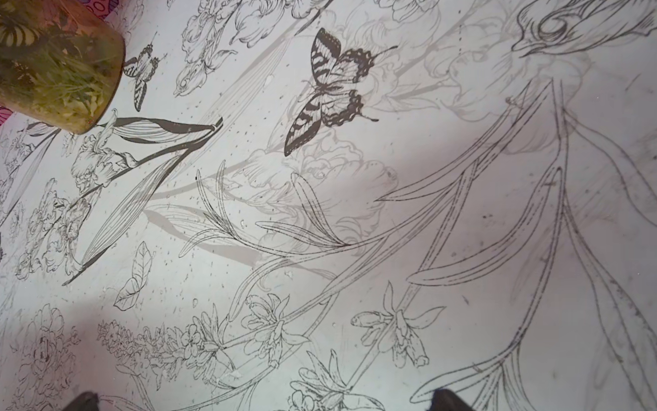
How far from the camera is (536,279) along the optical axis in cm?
16.4

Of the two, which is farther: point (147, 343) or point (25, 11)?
point (25, 11)

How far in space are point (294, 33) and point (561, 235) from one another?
214 mm

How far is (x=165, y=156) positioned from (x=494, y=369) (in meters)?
0.294

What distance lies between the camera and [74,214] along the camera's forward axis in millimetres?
365

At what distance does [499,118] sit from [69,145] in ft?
1.663

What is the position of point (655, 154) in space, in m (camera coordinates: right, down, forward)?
(0.125, -0.018, 0.160)

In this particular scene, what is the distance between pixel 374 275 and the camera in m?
0.192

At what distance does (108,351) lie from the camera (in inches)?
10.81

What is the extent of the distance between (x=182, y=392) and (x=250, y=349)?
0.070 metres

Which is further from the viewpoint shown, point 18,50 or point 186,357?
point 18,50

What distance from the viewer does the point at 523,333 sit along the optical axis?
6.30 inches

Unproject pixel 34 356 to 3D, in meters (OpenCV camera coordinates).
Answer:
(-0.346, 0.166, 0.332)

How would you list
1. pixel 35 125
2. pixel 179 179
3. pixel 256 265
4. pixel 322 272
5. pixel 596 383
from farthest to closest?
pixel 35 125 → pixel 179 179 → pixel 256 265 → pixel 322 272 → pixel 596 383

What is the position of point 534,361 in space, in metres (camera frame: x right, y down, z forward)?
(0.083, 0.061, 0.156)

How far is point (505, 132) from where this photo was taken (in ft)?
0.607

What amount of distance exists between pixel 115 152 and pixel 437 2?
13.39 inches

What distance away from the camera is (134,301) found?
10.85 inches

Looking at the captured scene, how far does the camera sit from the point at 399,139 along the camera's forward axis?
0.681 ft

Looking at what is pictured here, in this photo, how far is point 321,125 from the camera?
0.770 feet

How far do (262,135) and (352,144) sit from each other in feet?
0.250

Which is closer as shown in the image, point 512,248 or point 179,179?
point 512,248

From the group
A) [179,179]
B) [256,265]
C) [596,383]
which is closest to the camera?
[596,383]
